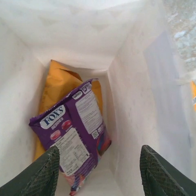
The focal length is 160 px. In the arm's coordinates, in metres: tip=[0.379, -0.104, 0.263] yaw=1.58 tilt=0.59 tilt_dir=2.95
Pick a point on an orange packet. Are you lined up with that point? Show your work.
Orange packet: pixel (59, 81)
Spot straight below the gripper: (83, 125)
Error right in the image ≈ -0.041 m
Error up in the image ≈ 0.074 m
Image right, in the arm's axes = (cos(yaw), sin(yaw)) = (cos(1.58), sin(1.58)) = (-0.009, 1.000)
Image up, in the arm's axes = (-sin(yaw), cos(yaw)) = (-1.000, -0.009)
Move = error right × image right + error up × image up = -0.041 × (-0.009, 1.000) + 0.074 × (-1.000, -0.009) = (-0.074, -0.042) m
New position = tip + move = (0.379, -0.104) + (-0.074, -0.042) = (0.305, -0.146) m
Distance to move = √((-0.074)² + (-0.042)²) = 0.085 m
Lined up (within 0.02 m)? 0.085 ≥ 0.02, so no
